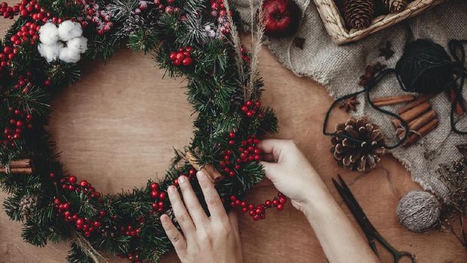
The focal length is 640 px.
Could you estimate how far the pine cone at 355,148 is from the camera in cm? No need to be exact. About 91 centimeters.
i need the depth for the bundle of cinnamon sticks at 412,116
Measure in cm. No need to be exact. About 93 centimeters.
Would you say the grey yarn ball at 418,211 sits under 40 centimeters away from the camera? Yes or no? No.
Any idea how far the grey yarn ball at 418,211 is from the bundle of cinnamon sticks at 412,116 in cm? No need to be exact. About 14 centimeters.
Between the surface at 315,59 and the cinnamon stick at 392,100, what's the distance in cm? No need to be exact. About 13 centimeters.
Work out how far the red berry sprig at 260,207 is from the camera's viewpoint. Measure in cm. No need to be exact. About 90 centimeters.
I want to know how far the surface at 44,144 is from the camera. Measure in cm. No need to be exact. About 93 centimeters.
Compute the depth of the cinnamon stick at 392,100 in camera coordinates. Measure in cm. No need to be exact. About 94 centimeters.
